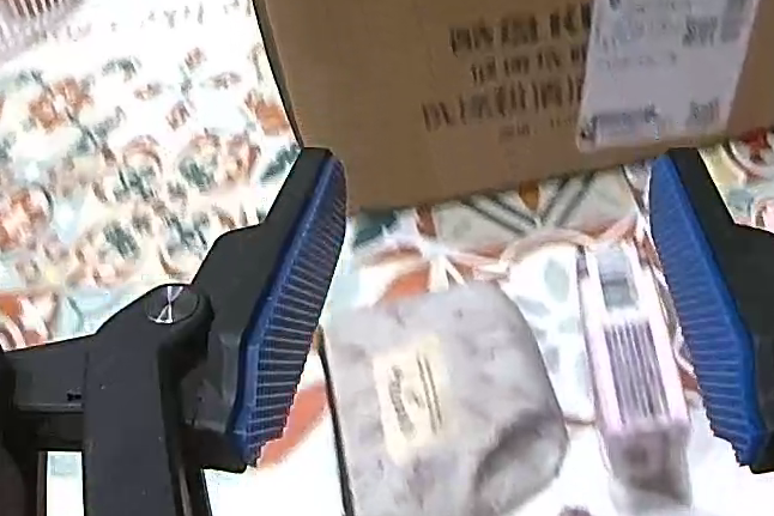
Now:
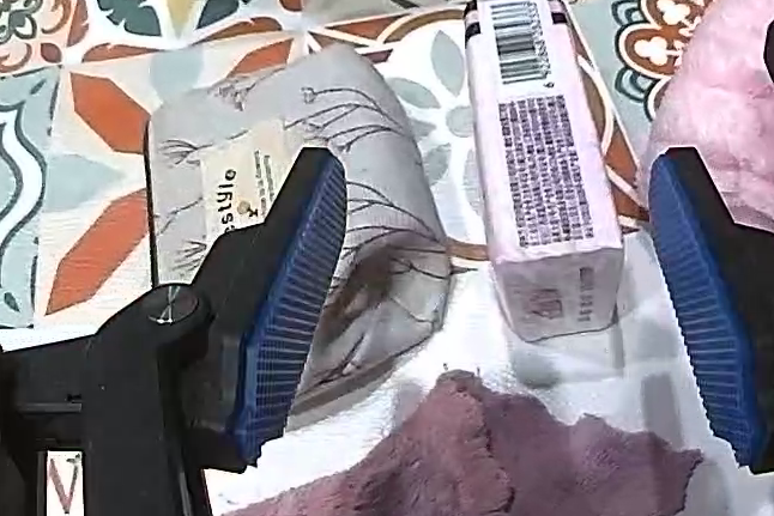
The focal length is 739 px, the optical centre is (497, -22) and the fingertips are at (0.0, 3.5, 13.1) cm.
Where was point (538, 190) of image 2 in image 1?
[632, 384]
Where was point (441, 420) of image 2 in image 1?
out of view
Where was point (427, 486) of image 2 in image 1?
out of view
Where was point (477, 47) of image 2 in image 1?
[586, 285]
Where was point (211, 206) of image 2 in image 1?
[385, 396]
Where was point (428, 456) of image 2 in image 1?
out of view
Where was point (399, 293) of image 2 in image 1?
[529, 454]
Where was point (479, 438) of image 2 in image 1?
out of view
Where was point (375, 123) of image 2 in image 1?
[511, 337]
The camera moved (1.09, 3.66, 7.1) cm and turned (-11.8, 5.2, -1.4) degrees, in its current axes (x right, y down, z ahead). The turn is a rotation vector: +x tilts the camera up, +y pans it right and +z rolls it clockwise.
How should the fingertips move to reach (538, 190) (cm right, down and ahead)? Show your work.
Same point in image 1: (632, 384)
Lens distortion: too large to triangulate
Depth ~ 14.3 cm
Right of the camera = (x - centre x) * depth / focal length = (538 - 497) * 14.3 / 739 = 0.8 cm
Down from the camera = (y - centre y) * depth / focal length = (190 - (-22)) * 14.3 / 739 = 4.1 cm
Offset = (right, down, depth) - fingertips = (0.8, 4.1, 14.3) - (0.0, 3.5, 13.1) = (0.8, 0.6, 1.2) cm
Between the fingers? maybe
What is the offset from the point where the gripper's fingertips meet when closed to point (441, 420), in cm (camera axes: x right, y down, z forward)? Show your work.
Same point in image 1: out of view, so can't triangulate
Depth ~ 14.0 cm
Right of the camera ~ -1.2 cm
Down from the camera ~ 9.7 cm
Offset = (right, down, depth) - fingertips = (-1.2, 9.7, 14.0) - (0.0, 3.5, 13.1) = (-1.2, 6.2, 0.9) cm
Between the fingers? no
